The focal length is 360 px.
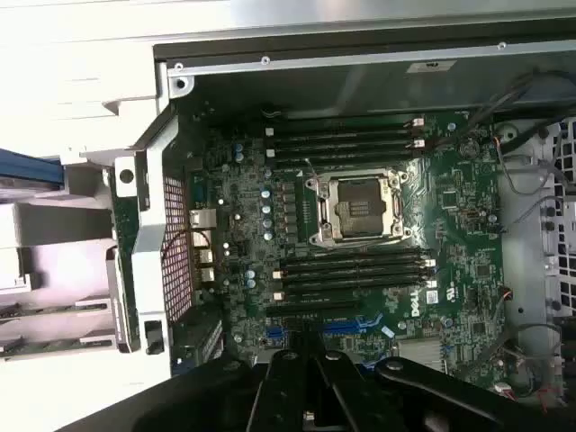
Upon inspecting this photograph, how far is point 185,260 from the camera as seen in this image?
0.30 meters

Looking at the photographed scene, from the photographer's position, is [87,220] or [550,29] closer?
[550,29]

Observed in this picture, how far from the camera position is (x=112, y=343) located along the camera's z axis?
1.132ft

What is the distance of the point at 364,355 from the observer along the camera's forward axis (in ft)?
1.18

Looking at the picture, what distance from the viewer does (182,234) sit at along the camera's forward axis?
0.989ft

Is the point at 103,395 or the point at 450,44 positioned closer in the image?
the point at 450,44

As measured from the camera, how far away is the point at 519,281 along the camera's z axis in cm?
35.6

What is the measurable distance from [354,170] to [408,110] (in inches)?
3.18

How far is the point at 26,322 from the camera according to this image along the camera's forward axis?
36.2 cm

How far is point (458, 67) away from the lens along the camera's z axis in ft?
0.81

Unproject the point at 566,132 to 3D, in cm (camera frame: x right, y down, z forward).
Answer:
(26.9, -8.4, 33.7)

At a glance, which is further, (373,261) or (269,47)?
(373,261)

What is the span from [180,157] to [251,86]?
78mm

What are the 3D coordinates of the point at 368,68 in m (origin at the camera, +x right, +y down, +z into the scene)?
(0.052, -0.097, 0.225)

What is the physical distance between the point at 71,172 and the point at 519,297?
0.46m

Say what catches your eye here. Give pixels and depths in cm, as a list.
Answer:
- socket (355, 207): 35.3 cm

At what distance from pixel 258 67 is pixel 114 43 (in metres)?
0.09

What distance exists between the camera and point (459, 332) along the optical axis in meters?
0.36
